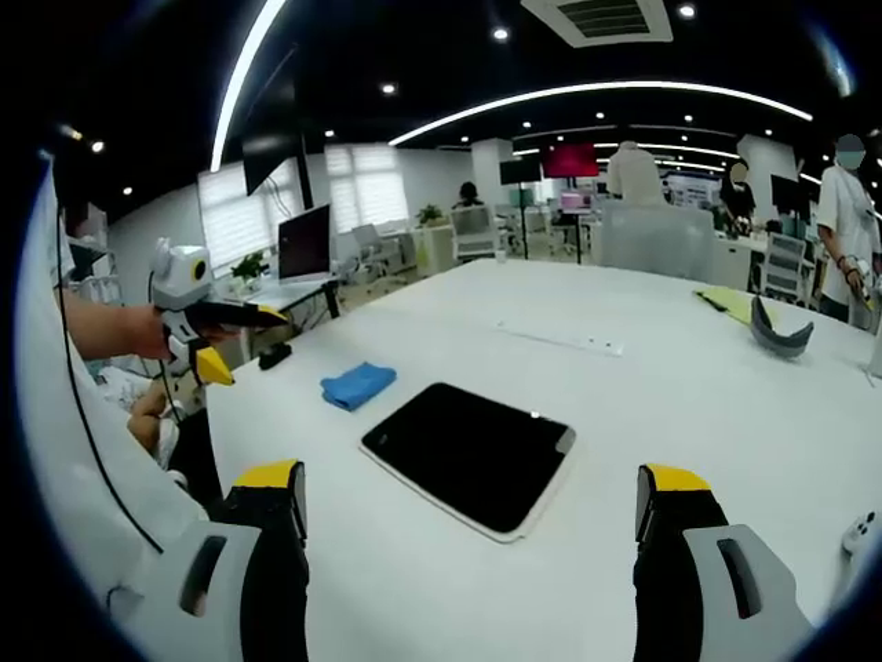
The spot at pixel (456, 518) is 0.0 cm above the table.
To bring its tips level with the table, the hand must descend 14.3 cm.
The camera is 24.8 cm above the table.
